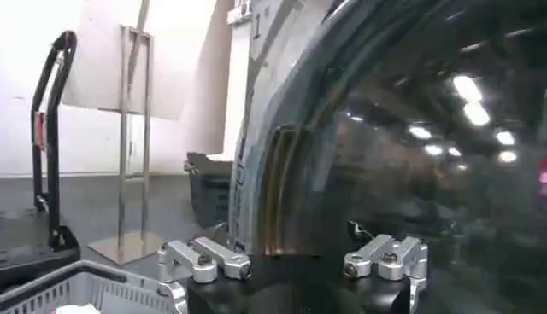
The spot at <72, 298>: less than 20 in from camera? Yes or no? no
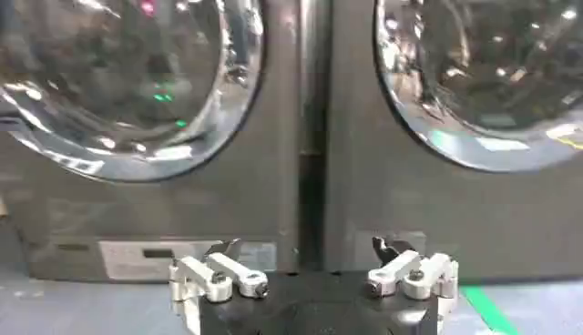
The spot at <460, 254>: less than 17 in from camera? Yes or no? no
